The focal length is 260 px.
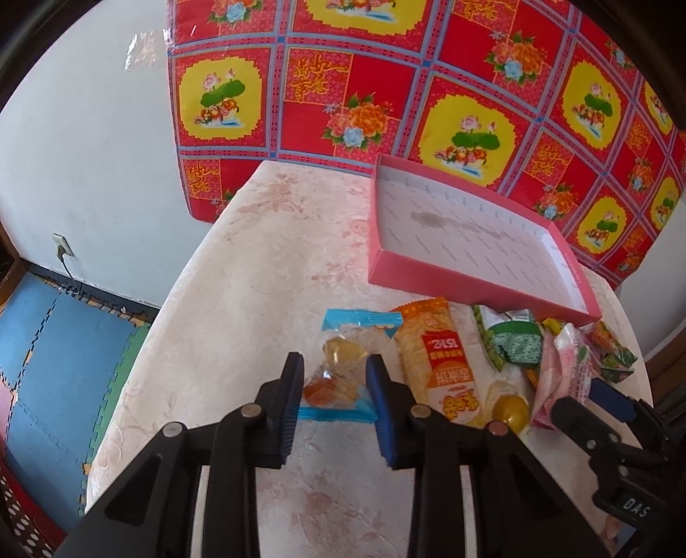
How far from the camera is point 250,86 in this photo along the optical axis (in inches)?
8.37

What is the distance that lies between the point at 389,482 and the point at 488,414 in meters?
0.079

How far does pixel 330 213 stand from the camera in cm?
23.3

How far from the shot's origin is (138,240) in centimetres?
43.1

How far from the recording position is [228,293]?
0.159 metres

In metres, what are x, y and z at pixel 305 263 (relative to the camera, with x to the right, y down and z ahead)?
(-0.019, -0.021, 0.189)

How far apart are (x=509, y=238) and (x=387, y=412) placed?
0.981 feet

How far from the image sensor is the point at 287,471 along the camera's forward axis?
0.105 m

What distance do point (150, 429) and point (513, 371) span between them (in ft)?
0.784

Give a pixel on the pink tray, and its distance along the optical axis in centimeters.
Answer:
[467, 286], 17.1 centimeters

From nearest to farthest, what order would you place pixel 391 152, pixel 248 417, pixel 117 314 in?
pixel 248 417 → pixel 391 152 → pixel 117 314

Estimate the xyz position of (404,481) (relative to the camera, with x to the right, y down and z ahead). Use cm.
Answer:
(3.8, 9.9, 10.8)

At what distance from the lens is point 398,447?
0.066 m

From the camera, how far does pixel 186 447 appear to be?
0.060m

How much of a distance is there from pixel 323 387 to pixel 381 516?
77 millimetres

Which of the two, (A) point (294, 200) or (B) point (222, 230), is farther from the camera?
(A) point (294, 200)

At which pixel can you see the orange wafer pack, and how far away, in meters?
[437, 361], 0.133 meters

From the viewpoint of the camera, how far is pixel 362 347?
11.5 cm

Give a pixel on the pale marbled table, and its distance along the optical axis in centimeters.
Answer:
[257,266], 17.7 centimeters

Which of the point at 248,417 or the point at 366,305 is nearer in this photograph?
the point at 248,417
